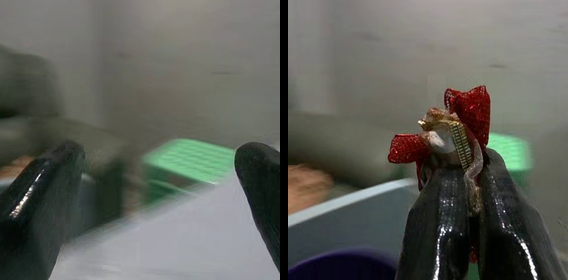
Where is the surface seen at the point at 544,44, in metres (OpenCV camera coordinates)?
(0.427, -0.351, 0.831)

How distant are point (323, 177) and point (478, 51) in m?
0.76

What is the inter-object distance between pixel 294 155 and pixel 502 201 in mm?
1039

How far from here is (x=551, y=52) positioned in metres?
0.83

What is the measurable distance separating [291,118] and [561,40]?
107.0 centimetres

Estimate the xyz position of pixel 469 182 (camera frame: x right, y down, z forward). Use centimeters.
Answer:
(1.3, 1.3, 7.2)

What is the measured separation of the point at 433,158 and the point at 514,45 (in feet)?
3.07

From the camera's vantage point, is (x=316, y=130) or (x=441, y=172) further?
(x=316, y=130)

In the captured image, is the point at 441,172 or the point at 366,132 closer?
the point at 441,172

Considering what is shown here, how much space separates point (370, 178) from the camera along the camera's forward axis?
81.5 centimetres

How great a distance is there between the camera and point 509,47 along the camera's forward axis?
2.917 ft

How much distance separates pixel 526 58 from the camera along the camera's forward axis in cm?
87.0

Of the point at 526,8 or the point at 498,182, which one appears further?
the point at 526,8

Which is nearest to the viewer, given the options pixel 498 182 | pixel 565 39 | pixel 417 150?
pixel 498 182

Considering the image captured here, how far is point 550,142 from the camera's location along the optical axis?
905 millimetres

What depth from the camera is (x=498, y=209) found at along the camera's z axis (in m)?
0.06

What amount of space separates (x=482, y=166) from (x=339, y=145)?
0.88 metres

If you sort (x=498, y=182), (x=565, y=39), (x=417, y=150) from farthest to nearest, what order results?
(x=565, y=39) → (x=417, y=150) → (x=498, y=182)

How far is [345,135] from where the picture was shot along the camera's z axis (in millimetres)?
911

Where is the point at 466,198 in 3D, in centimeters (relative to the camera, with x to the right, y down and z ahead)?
(1.1, 1.7, 6.6)

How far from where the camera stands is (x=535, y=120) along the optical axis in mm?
914

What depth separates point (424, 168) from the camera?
0.09 meters
